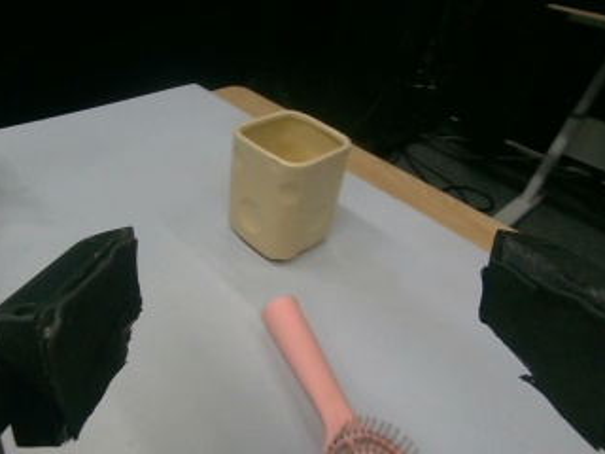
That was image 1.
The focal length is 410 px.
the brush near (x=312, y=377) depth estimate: 27.5 cm
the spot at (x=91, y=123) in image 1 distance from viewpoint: 52.5 cm
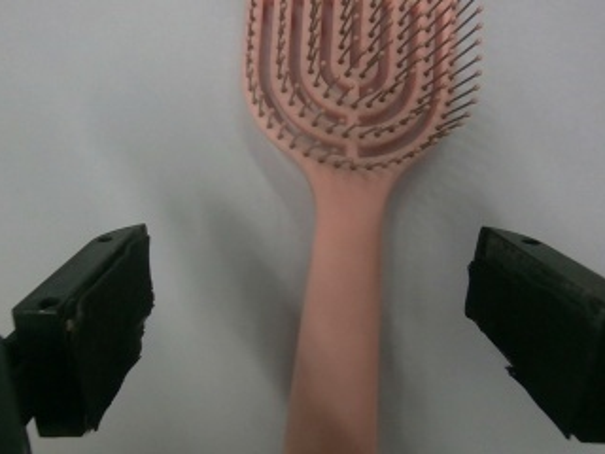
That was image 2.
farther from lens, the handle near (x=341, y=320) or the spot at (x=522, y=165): the spot at (x=522, y=165)
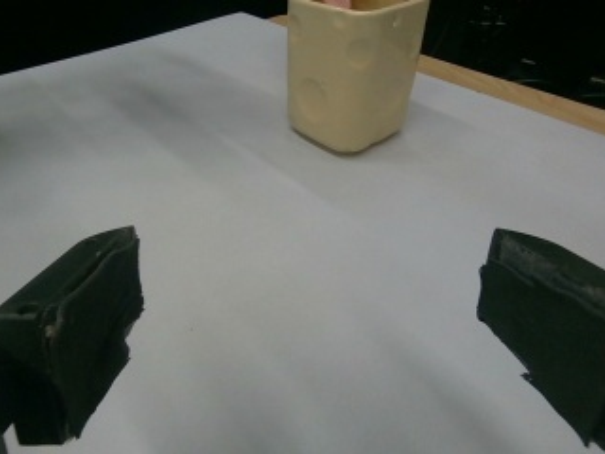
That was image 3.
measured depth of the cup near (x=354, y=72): 28.3 cm
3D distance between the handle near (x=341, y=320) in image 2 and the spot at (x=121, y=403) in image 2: 8.3 cm
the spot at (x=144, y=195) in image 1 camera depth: 42.8 cm
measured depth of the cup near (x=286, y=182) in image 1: 31.8 cm
